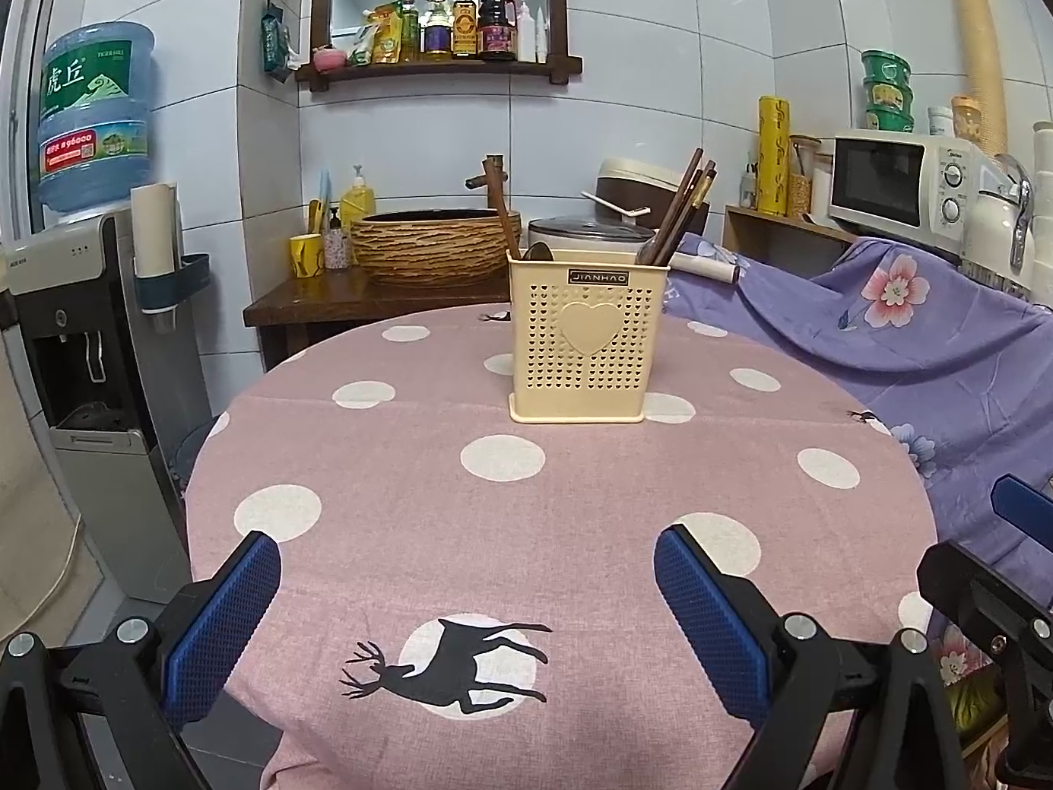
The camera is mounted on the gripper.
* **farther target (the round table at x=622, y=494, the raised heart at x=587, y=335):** The raised heart
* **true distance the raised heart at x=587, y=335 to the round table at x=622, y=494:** 14.3 cm
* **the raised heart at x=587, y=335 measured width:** 5.2 cm
